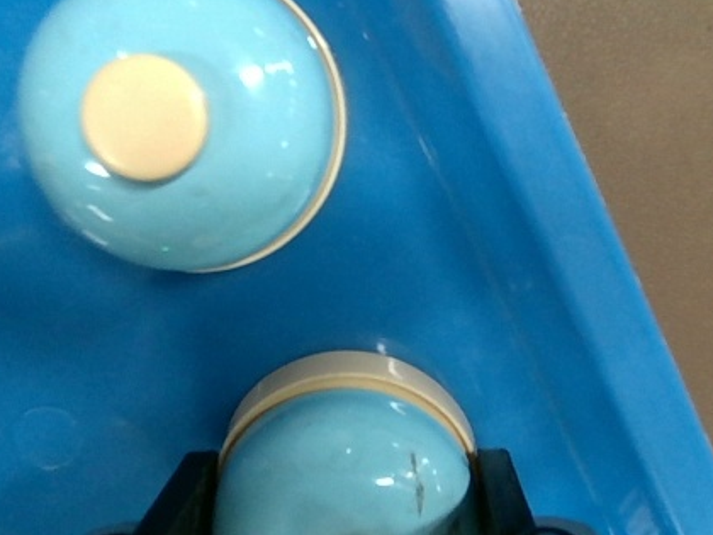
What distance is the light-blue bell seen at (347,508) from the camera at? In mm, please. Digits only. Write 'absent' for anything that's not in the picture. 130
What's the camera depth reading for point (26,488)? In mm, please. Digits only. 168
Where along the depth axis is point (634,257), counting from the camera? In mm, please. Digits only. 156
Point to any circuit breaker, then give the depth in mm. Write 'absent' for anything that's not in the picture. absent
